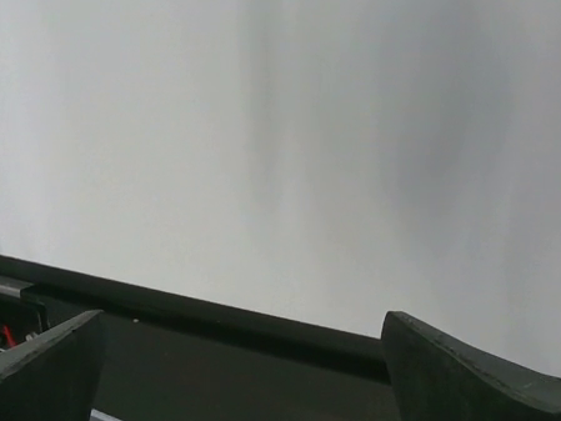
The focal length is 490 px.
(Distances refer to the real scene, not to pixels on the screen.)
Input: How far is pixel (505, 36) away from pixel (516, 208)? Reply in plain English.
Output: The distance of pixel (505, 36) from pixel (516, 208) is about 9.4 centimeters.
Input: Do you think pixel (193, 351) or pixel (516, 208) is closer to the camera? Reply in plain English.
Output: Looking at pixel (193, 351) and pixel (516, 208), the camera sits closer to pixel (516, 208).
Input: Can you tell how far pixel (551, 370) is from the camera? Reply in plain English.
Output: Pixel (551, 370) is at a depth of 31.1 centimeters.
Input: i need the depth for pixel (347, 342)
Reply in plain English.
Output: Along the camera's viewing axis, pixel (347, 342) is 36.5 centimeters out.
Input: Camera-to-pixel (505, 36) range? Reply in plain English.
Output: The camera sees pixel (505, 36) at a depth of 27.6 centimeters.
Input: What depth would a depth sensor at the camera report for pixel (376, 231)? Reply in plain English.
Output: Judging by eye, pixel (376, 231) is 33.7 centimeters from the camera.
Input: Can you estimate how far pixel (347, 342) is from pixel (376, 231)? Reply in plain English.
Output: Pixel (376, 231) and pixel (347, 342) sit about 8.8 centimeters from each other.
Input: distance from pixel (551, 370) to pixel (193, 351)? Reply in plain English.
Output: Between pixel (551, 370) and pixel (193, 351), the distance is 26.6 centimeters.
